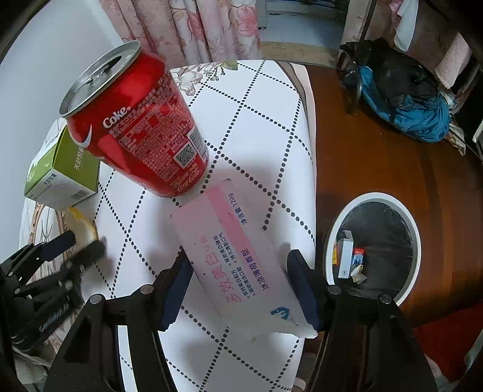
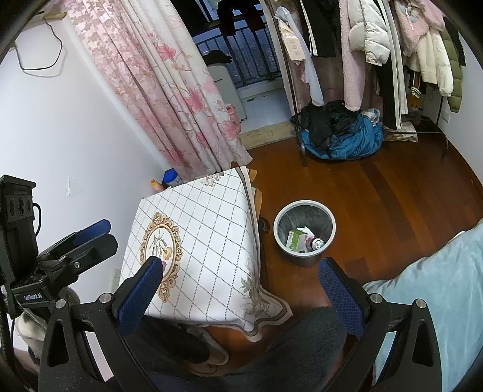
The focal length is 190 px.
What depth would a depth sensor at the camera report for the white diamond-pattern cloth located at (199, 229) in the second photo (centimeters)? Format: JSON {"answer_cm": 64.3}
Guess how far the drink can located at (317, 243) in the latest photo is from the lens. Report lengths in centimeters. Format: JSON {"answer_cm": 69.1}
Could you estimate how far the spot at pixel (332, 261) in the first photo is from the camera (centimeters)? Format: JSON {"answer_cm": 45.1}
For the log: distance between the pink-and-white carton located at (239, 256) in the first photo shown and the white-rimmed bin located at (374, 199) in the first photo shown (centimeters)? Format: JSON {"answer_cm": 32.9}
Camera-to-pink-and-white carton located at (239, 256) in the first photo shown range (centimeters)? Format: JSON {"answer_cm": 10.0}
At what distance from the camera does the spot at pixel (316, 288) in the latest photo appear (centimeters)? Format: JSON {"answer_cm": 76.7}
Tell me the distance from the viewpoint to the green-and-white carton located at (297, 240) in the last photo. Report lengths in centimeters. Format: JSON {"answer_cm": 77.3}
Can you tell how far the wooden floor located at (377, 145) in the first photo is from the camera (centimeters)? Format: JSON {"answer_cm": 59.6}
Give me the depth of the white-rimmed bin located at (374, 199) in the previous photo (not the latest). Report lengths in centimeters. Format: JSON {"answer_cm": 29.5}
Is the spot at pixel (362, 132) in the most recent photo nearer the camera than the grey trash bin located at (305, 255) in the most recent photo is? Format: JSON {"answer": false}
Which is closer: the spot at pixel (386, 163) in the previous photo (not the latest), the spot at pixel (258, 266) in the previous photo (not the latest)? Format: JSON {"answer": "spot at pixel (258, 266) in the previous photo (not the latest)"}
